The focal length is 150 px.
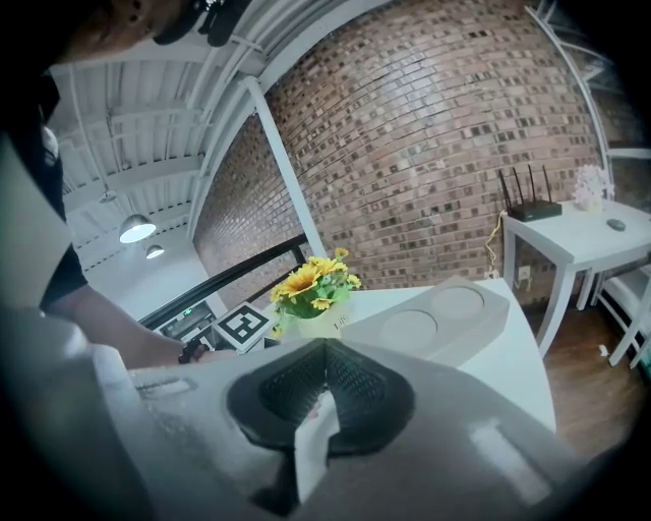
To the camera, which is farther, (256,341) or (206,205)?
(206,205)

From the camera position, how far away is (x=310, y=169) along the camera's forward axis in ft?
3.470

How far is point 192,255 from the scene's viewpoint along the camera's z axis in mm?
3910

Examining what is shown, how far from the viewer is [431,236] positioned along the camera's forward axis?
82.5 cm

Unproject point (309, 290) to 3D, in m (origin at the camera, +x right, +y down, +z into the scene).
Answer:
(-0.030, 0.054, 0.269)

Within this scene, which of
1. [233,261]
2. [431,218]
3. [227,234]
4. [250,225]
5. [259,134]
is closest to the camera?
[431,218]

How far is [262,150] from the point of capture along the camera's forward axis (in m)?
1.199

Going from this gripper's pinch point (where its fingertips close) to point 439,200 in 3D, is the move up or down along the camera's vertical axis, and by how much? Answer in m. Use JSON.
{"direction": "up", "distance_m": 0.386}

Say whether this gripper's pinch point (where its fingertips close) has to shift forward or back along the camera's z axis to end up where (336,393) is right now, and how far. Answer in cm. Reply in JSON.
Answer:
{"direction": "back", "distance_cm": 2.1}

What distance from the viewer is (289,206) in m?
1.327

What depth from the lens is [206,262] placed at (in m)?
3.719

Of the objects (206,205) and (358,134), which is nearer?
(358,134)

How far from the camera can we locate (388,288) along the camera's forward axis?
3.741 ft

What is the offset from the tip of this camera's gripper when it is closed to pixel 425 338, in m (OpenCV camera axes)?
(0.137, 0.050, 0.062)

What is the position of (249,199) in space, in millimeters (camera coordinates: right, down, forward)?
(-881, -688, 1591)

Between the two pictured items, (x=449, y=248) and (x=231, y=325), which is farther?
(x=449, y=248)

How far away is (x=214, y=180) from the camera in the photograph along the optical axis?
1.870 meters

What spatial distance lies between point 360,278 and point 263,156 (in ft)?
4.661

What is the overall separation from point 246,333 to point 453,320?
0.281 meters

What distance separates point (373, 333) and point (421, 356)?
7.8 cm

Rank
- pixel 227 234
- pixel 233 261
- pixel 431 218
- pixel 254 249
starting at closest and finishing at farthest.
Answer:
pixel 431 218
pixel 254 249
pixel 227 234
pixel 233 261

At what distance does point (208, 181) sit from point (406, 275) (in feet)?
9.826

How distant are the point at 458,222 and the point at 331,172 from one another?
869 mm

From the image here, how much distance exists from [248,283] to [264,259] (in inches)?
72.37

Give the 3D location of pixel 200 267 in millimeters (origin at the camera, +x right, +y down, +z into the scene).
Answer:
(-3990, 228, 4090)

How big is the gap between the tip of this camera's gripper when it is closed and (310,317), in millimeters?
214

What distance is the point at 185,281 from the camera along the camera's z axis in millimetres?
3682
